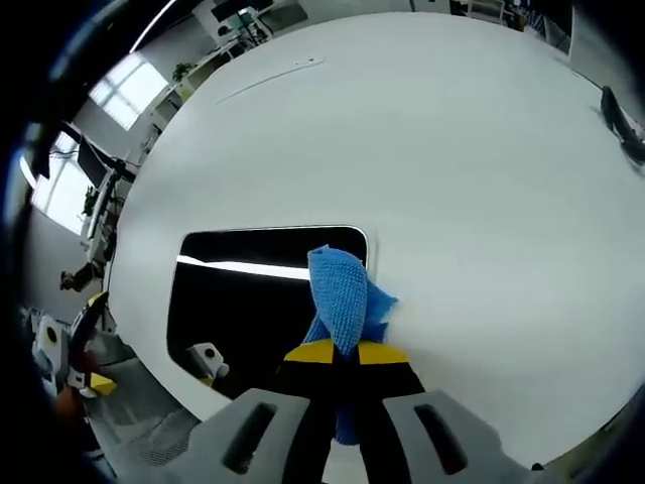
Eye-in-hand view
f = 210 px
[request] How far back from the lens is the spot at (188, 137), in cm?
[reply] 35.0 cm
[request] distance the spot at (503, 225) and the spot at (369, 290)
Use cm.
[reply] 11.6 cm
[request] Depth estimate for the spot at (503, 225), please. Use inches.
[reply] 4.7 in
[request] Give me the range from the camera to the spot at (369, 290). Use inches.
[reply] 4.1 in
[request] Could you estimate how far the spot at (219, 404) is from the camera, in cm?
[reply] 14.0 cm
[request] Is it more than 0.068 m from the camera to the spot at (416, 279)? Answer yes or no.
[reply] Yes
